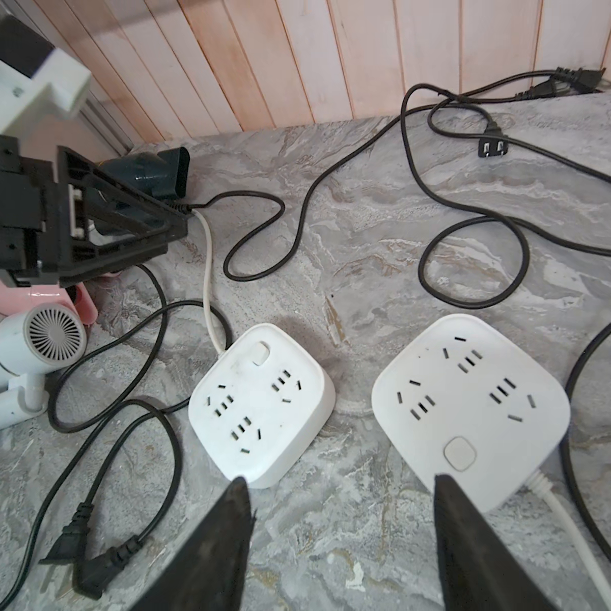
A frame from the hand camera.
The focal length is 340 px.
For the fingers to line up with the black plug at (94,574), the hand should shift 18 centimetres left.
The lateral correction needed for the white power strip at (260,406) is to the left.
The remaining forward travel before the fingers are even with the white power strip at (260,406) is 13 centimetres.
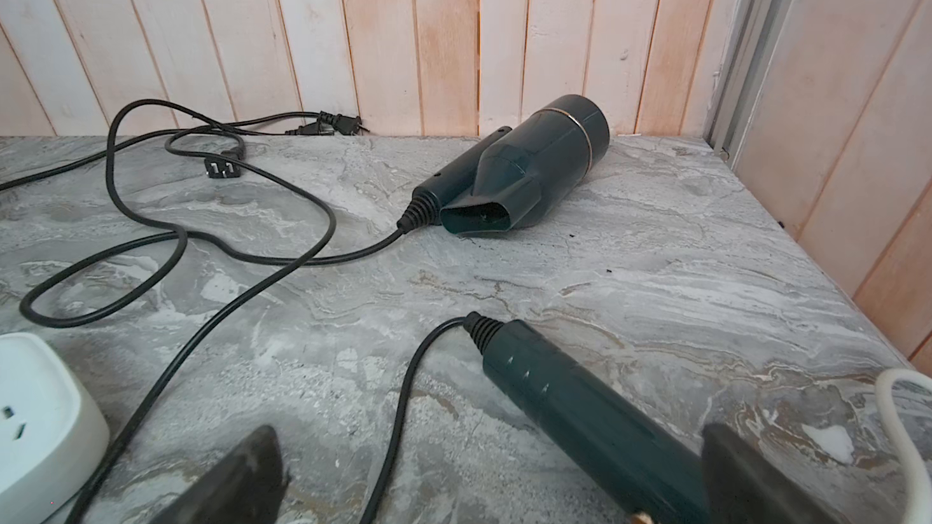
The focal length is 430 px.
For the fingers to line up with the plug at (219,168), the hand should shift 26 centimetres left.
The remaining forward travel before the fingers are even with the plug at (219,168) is 30 centimetres.
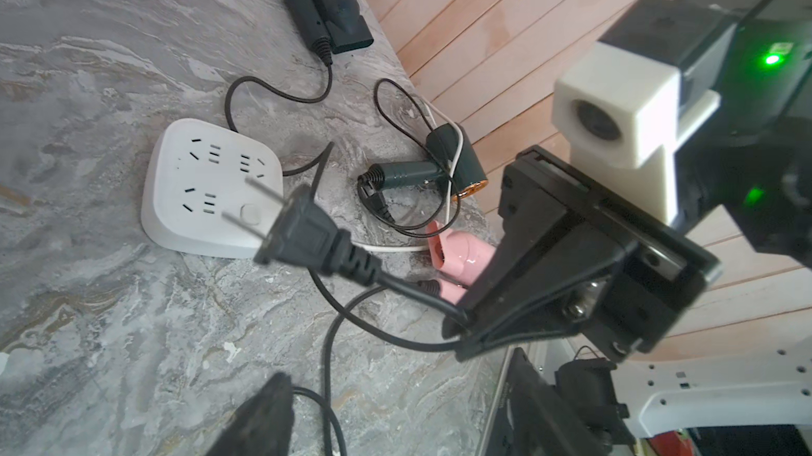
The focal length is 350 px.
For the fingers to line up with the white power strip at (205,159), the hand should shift 15 centimetres left.
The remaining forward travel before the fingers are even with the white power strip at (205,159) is 19 centimetres.
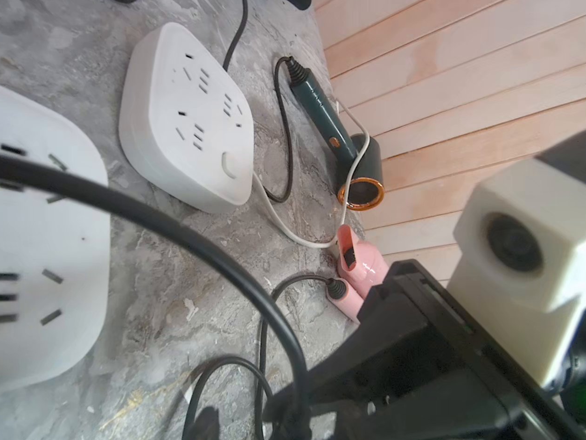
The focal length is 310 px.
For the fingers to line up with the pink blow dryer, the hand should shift 11 centimetres right.
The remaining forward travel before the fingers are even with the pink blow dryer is 30 centimetres.
